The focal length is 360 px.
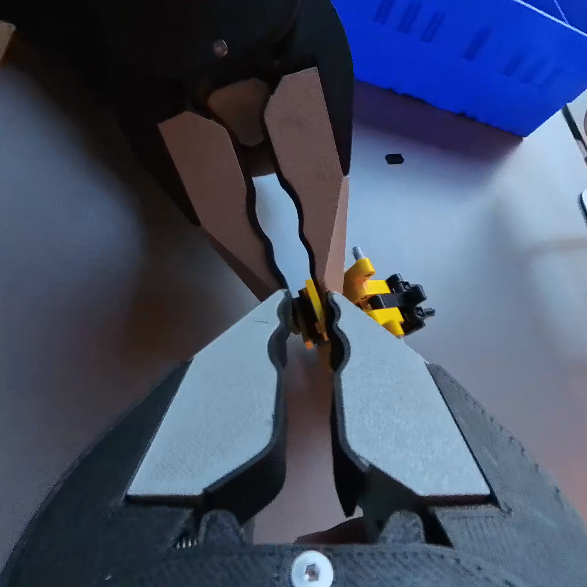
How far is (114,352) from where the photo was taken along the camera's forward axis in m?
0.183

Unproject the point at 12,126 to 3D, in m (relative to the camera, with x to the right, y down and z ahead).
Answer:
(-0.165, -0.096, 0.230)

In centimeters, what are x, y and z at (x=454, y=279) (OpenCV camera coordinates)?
(12.9, -0.9, 28.3)

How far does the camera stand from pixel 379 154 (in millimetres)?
329

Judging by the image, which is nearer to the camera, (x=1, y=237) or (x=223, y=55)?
(x=223, y=55)

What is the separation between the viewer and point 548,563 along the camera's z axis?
49 mm

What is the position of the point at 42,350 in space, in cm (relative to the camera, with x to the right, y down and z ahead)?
(-12.0, 2.9, 17.4)

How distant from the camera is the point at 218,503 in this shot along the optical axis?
62 millimetres

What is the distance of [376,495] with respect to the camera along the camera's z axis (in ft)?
0.212

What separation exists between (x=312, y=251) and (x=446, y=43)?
30.0 cm

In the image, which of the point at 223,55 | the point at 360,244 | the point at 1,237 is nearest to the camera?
the point at 223,55

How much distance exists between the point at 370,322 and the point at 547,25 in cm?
36.5

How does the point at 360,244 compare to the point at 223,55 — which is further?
the point at 360,244

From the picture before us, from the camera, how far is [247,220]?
0.501ft

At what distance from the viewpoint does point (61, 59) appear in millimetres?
260

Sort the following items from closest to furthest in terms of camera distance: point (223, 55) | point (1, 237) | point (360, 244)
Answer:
point (223, 55), point (1, 237), point (360, 244)

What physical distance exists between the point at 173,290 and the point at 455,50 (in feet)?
1.089

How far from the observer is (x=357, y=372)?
90 millimetres

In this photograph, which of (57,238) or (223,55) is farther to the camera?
(57,238)

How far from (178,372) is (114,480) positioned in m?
0.031

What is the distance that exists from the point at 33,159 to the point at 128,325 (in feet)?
0.382

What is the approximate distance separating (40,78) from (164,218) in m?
0.125

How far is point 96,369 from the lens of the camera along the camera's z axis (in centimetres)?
17.7
